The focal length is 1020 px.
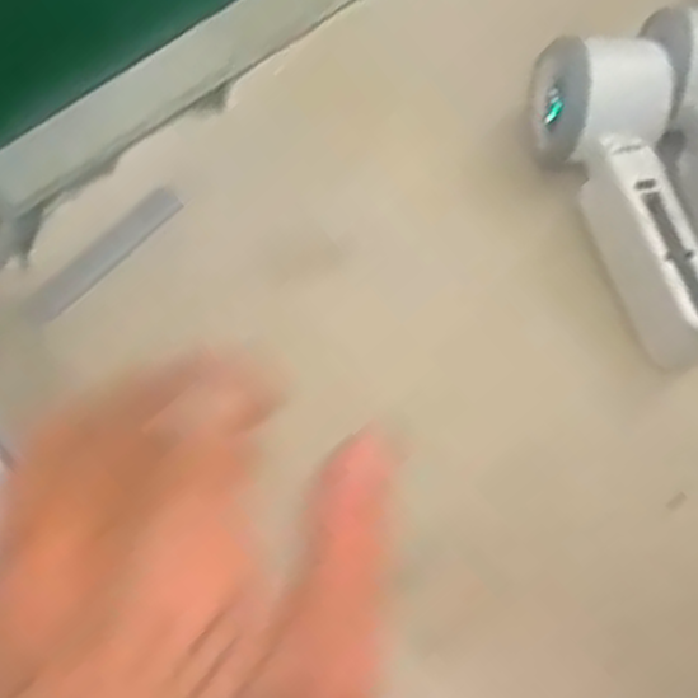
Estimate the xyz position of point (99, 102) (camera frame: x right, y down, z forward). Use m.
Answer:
(-0.127, -0.124, 0.524)

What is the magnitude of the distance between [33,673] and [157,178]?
331 mm

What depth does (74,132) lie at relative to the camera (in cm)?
51.3

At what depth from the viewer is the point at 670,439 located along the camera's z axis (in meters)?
0.473

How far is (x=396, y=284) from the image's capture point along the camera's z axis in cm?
50.6

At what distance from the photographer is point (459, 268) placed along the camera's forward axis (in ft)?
1.675

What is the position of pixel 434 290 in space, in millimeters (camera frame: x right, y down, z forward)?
(39, -27, 501)

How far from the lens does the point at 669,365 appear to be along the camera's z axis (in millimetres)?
490

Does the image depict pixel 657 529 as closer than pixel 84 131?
Yes

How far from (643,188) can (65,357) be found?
27.2 centimetres

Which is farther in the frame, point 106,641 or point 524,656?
point 524,656

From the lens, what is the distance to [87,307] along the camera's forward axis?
46.6 cm

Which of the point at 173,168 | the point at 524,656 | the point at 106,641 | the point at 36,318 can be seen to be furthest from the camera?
the point at 173,168

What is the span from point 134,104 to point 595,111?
0.227 meters

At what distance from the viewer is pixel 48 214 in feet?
1.584

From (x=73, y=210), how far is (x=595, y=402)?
0.258 metres

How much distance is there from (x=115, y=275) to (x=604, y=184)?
0.231 m

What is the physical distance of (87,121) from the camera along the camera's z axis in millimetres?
518

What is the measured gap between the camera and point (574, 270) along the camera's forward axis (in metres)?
0.510

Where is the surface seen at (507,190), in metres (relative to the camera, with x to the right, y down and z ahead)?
(0.080, -0.080, 0.553)

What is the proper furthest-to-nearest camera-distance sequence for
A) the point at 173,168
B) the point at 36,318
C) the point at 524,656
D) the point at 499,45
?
the point at 499,45, the point at 173,168, the point at 36,318, the point at 524,656

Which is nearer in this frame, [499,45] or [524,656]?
[524,656]
